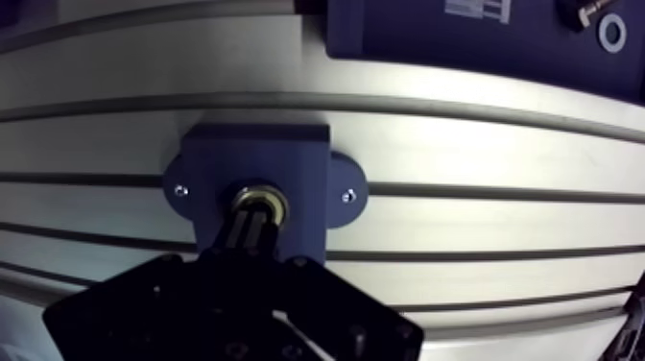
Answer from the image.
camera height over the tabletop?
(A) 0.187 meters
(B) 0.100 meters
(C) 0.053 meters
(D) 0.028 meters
A
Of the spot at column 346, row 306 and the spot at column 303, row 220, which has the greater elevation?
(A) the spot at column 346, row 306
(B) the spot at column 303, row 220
A
